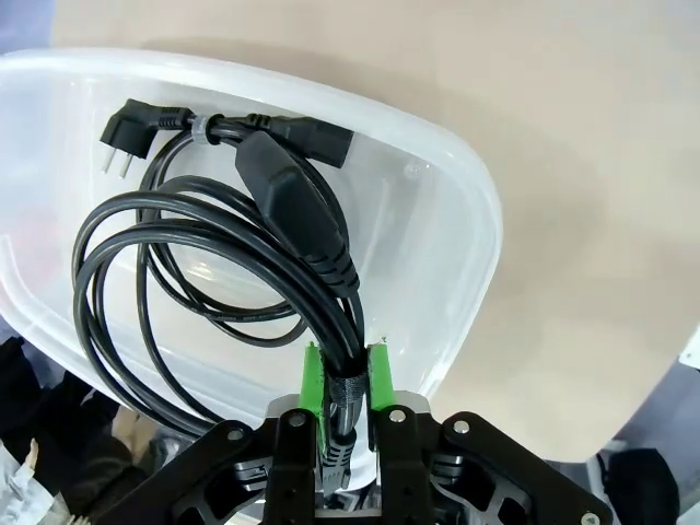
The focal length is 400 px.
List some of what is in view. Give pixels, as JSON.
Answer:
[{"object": "black power cable", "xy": [290, 202]}, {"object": "clear plastic box", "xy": [465, 235]}]

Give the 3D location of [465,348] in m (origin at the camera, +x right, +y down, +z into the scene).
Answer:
(0.089, 0.060, 0.290)

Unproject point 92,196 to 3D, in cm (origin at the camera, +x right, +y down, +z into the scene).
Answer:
(-22.3, -6.4, 29.1)

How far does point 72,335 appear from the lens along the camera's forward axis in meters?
0.245

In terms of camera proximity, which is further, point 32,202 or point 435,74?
point 32,202

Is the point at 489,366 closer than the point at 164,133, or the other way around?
the point at 164,133

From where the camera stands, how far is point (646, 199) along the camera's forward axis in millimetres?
206

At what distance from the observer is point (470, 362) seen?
0.295 meters

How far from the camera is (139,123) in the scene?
214mm

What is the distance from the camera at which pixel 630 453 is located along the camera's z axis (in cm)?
129.5

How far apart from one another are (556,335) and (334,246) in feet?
0.742

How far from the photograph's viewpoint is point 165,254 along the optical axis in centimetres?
27.4

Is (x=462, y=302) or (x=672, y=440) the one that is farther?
(x=672, y=440)

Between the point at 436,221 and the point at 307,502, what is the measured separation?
0.202 meters

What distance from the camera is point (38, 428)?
0.868 meters

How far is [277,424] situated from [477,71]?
0.206m

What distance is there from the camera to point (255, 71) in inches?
5.07

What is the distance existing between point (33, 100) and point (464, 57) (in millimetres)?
295
